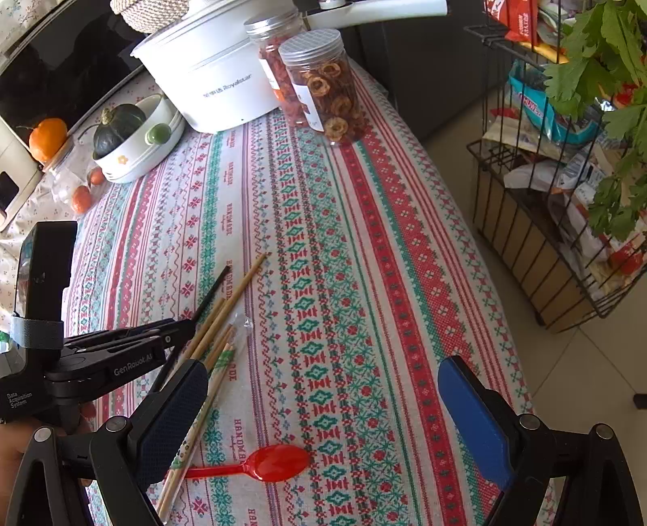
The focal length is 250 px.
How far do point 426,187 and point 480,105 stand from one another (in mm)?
705

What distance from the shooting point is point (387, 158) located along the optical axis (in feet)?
0.91

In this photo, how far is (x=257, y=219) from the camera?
0.939 ft

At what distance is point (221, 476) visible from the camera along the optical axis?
0.587 ft

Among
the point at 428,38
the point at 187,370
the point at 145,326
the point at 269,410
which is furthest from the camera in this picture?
the point at 428,38

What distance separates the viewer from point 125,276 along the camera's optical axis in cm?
30.8

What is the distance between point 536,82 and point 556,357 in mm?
432

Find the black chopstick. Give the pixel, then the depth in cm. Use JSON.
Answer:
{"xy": [210, 291], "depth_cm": 26.0}

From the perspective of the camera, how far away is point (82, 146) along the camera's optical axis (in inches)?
14.61

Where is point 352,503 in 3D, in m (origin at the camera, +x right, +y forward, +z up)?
(0.017, 0.150, -0.148)

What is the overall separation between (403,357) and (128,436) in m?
0.17

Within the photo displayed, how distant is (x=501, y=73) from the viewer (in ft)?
2.21

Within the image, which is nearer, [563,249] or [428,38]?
[563,249]

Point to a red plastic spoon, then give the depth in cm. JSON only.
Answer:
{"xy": [275, 463], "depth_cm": 17.0}

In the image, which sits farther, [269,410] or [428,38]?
[428,38]

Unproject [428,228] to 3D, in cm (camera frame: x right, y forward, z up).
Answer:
(8.2, 22.6, 3.4)

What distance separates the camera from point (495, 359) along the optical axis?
0.549ft

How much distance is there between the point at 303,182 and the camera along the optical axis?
292mm

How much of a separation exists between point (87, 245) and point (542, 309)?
72.9 cm
